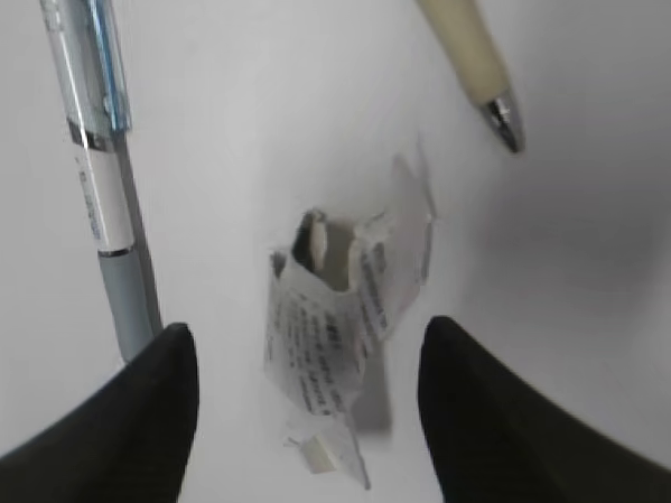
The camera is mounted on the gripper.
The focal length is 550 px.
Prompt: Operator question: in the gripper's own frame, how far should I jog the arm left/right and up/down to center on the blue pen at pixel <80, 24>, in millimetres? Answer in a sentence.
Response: The alignment correction needed for the blue pen at pixel <80, 24> in the gripper's own frame is 59 mm to the left and 66 mm up.

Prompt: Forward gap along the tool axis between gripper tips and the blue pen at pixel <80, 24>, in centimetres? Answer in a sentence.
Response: Only counting the approach direction, the blue pen at pixel <80, 24> is forward of the fingertip plane by 6.0 cm.

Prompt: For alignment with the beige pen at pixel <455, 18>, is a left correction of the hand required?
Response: Nope

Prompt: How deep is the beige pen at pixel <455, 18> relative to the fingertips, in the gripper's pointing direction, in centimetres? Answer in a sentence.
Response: The axial distance from the jaws to the beige pen at pixel <455, 18> is 4.4 cm.

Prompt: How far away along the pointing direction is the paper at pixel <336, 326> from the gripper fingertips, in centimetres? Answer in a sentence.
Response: Along the tool axis, the paper at pixel <336, 326> sits beyond the tool tip by 0.6 cm.

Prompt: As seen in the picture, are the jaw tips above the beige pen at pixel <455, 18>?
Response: Nope.

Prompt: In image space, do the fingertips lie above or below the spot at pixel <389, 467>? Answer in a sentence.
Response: The fingertips appear above the spot at pixel <389, 467> in the camera image.

